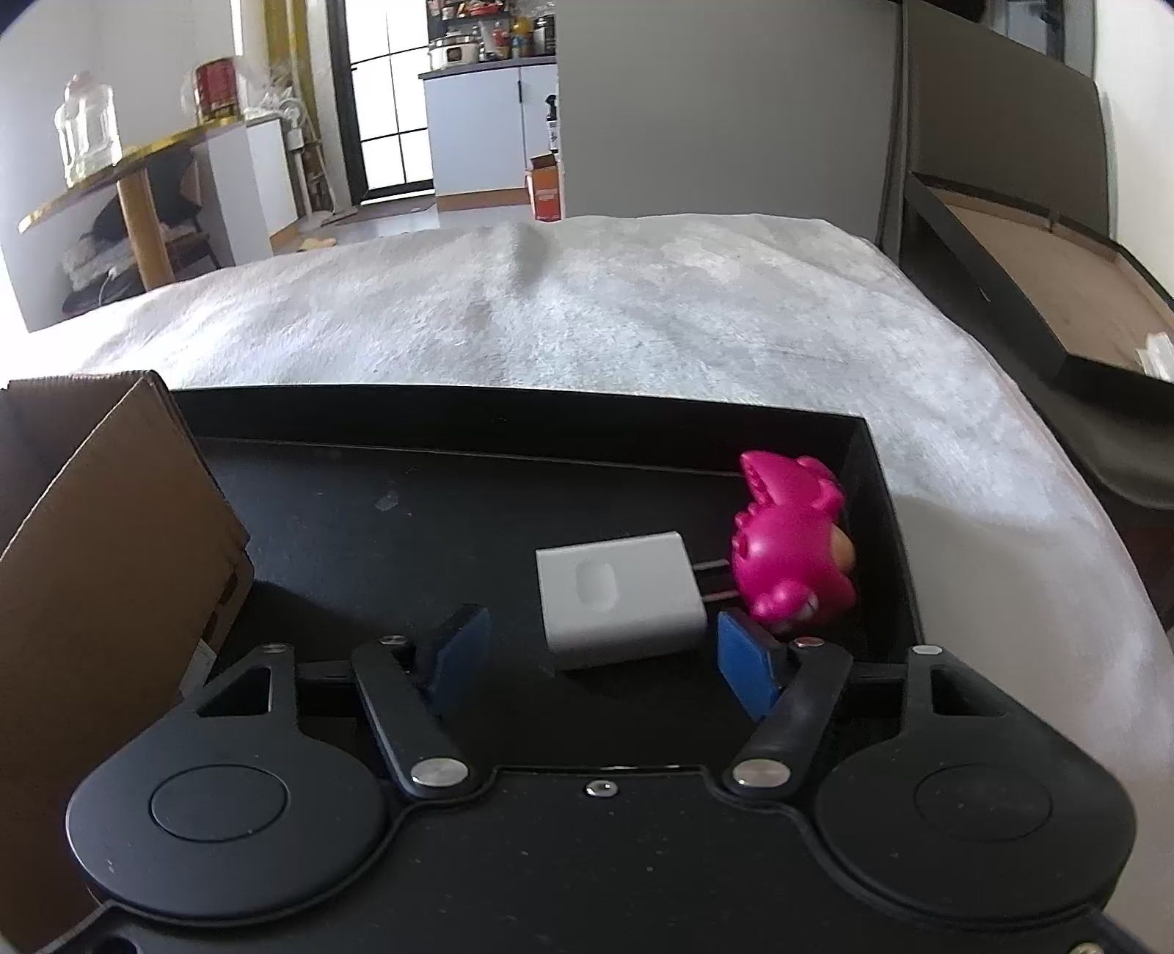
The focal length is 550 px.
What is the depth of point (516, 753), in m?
0.129
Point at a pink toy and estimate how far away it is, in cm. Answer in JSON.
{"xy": [795, 553], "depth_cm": 13.9}
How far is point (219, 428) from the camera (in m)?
0.235
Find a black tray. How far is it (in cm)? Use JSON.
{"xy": [456, 418], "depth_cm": 20.9}
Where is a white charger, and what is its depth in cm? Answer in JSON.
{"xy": [621, 595], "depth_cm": 14.4}
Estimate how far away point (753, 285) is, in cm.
35.5
